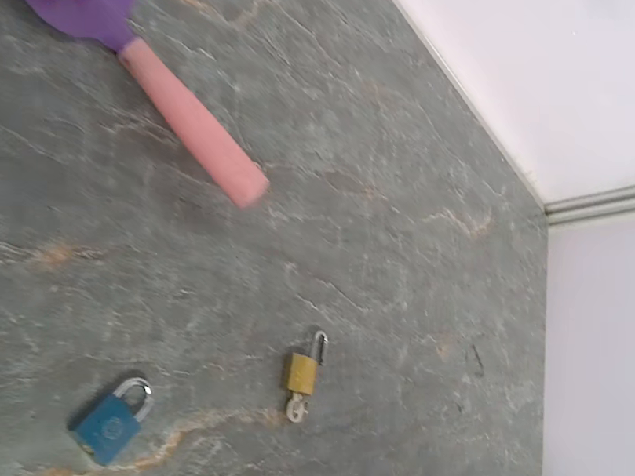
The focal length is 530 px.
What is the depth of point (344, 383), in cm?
42.8
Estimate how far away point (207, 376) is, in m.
0.325
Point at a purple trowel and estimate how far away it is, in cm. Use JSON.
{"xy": [88, 14], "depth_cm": 28.0}
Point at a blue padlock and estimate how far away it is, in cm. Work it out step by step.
Location: (104, 432)
Edge pixels: (85, 450), (149, 386)
Size in pixels = sqrt((149 - 85)^2 + (450 - 386)^2) = 91 px
True size: about 4.5 cm
Depth = focal length * true size / size in pixels = 530 * 4.5 / 91 = 26.2 cm
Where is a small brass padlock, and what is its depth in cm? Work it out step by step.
Location: (303, 364)
Edge pixels: (287, 417), (314, 333)
Size in pixels = sqrt((314 - 287)^2 + (417 - 333)^2) = 88 px
True size: about 6.1 cm
Depth = focal length * true size / size in pixels = 530 * 6.1 / 88 = 36.7 cm
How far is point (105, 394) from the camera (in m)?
0.275
